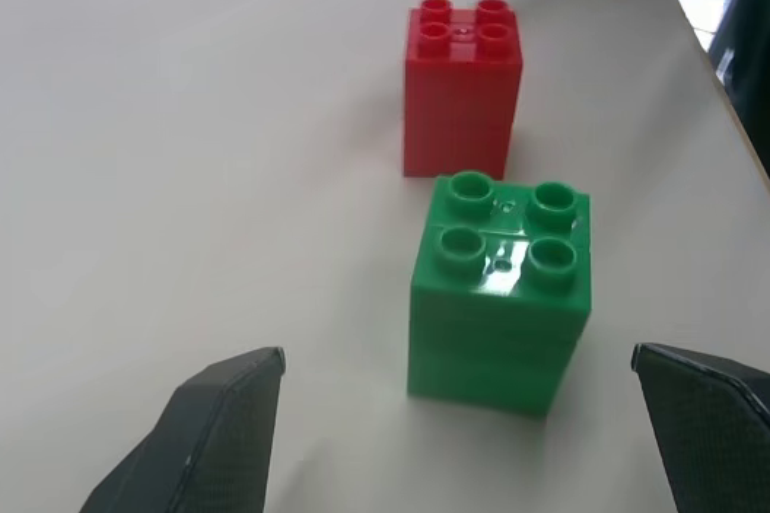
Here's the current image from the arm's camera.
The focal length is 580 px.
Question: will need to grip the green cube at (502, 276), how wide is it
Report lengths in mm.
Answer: about 31 millimeters

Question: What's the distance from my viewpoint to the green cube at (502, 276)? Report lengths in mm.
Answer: about 103 millimeters

